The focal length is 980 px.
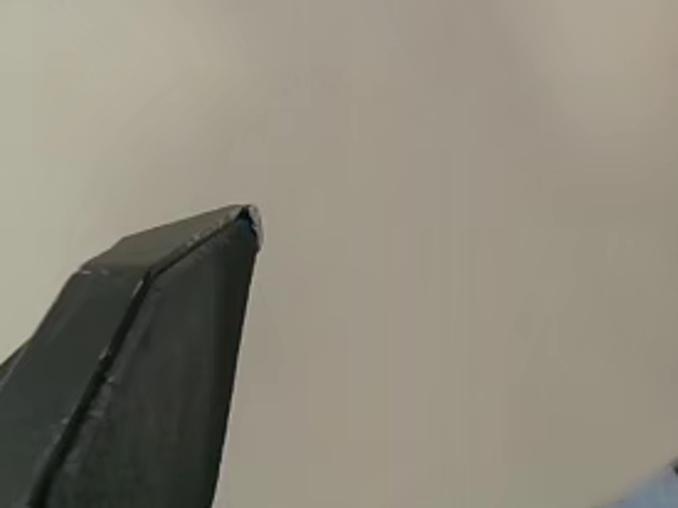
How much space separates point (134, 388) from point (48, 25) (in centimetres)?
10.7

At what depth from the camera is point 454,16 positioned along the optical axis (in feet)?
0.53

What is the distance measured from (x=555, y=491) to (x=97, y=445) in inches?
4.72

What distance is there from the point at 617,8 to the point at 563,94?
18 mm

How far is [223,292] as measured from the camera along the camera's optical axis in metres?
0.10

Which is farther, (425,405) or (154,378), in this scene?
(425,405)

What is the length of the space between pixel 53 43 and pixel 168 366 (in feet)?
0.33

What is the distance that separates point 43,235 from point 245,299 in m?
0.07

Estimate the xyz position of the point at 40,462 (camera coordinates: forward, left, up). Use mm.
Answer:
(66, 18, -13)

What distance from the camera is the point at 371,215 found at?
166 millimetres

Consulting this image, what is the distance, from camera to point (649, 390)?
0.559ft

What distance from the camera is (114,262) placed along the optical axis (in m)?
0.09

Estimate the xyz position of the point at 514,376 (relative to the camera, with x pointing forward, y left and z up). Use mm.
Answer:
(169, -31, -21)

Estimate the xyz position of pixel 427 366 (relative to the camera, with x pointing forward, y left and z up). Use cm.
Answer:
(16.9, -1.6, -1.9)

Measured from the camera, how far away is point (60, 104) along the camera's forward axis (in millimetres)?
166

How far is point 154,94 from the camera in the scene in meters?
0.17

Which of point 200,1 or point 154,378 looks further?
point 200,1

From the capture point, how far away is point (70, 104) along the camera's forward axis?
6.53 inches

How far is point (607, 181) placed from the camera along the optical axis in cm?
16.5

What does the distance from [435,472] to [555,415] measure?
2.3 centimetres
